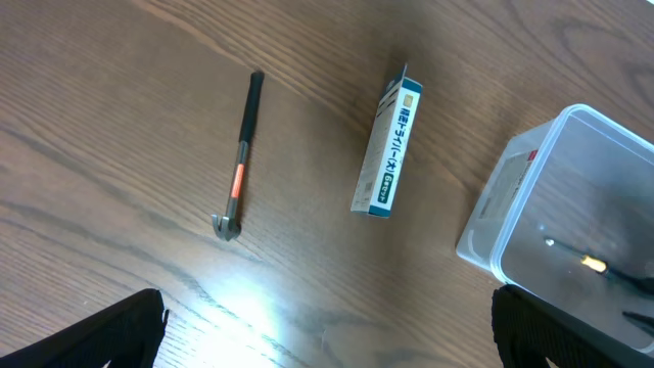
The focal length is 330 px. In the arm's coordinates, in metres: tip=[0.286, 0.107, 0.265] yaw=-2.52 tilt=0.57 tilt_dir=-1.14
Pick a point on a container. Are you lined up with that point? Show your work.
Container: at (568, 192)
Spot straight below the gripper: (298, 240)
Gap right in the picture ~ 0.331 m
Gap up in the picture ~ 0.057 m
Picture right, in the arm's axes = (cos(yaw), sin(yaw)) = (cos(-2.52), sin(-2.52)) = (-0.813, -0.582)
Picture up, in the arm's axes = (-sin(yaw), cos(yaw)) = (0.582, -0.813)
Move = gap right * picture right + gap up * picture up = 0.331 * (-0.813, -0.582) + 0.057 * (0.582, -0.813) = (-0.236, -0.239) m
New position = tip + move = (0.286, 0.107) + (-0.236, -0.239) = (0.050, -0.132) m
Length of the move = sqrt((-0.236)**2 + (-0.239)**2) = 0.336 m
Lined up (within 0.02 m)? 0.336 >= 0.02, so no
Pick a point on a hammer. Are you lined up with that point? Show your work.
Hammer: at (226, 224)
Spot straight below the gripper: (298, 240)
Gap right in the picture ~ -0.069 m
Gap up in the picture ~ 0.019 m
Picture right, in the arm's axes = (cos(yaw), sin(yaw)) = (cos(-2.52), sin(-2.52)) = (-0.813, -0.582)
Picture up, in the arm's axes = (-sin(yaw), cos(yaw)) = (0.582, -0.813)
Move = gap right * picture right + gap up * picture up = -0.069 * (-0.813, -0.582) + 0.019 * (0.582, -0.813) = (0.067, 0.025) m
New position = tip + move = (0.286, 0.107) + (0.067, 0.025) = (0.353, 0.132) m
Length of the move = sqrt(0.067**2 + 0.025**2) = 0.072 m
Lined up (within 0.02 m)? 0.072 >= 0.02, so no
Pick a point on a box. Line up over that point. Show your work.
Box: at (401, 96)
Spot straight below the gripper: (298, 240)
Gap right in the picture ~ 0.092 m
Gap up in the picture ~ 0.138 m
Picture right, in the arm's axes = (cos(yaw), sin(yaw)) = (cos(-2.52), sin(-2.52)) = (-0.813, -0.582)
Picture up, in the arm's axes = (-sin(yaw), cos(yaw)) = (0.582, -0.813)
Move = gap right * picture right + gap up * picture up = 0.092 * (-0.813, -0.582) + 0.138 * (0.582, -0.813) = (0.006, -0.166) m
New position = tip + move = (0.286, 0.107) + (0.006, -0.166) = (0.292, -0.059) m
Length of the move = sqrt(0.006**2 + (-0.166)**2) = 0.166 m
Lined up to begin with (within 0.02 m)? 0.166 >= 0.02, so no
